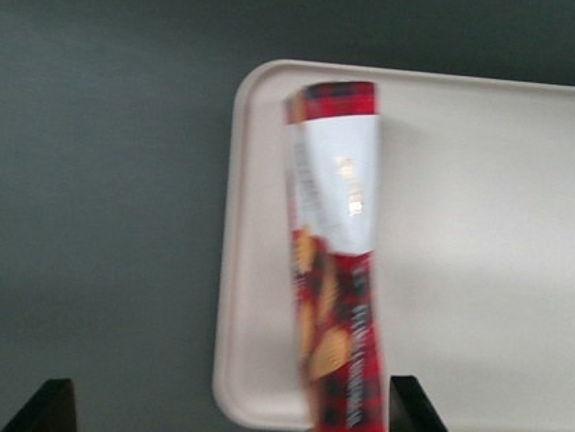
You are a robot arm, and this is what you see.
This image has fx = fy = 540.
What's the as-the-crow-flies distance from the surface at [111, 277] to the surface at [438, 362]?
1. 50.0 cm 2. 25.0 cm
2
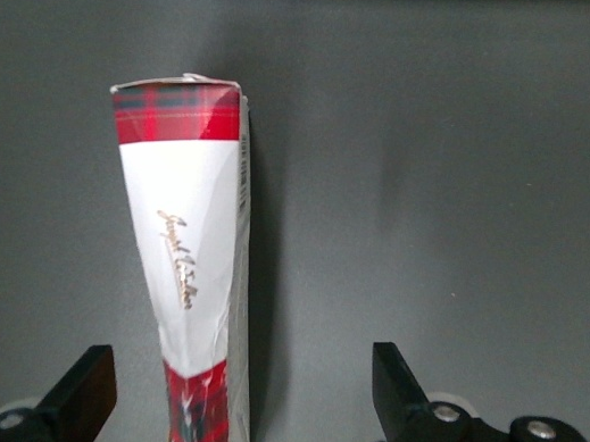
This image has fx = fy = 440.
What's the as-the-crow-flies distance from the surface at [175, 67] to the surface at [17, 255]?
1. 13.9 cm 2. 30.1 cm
1
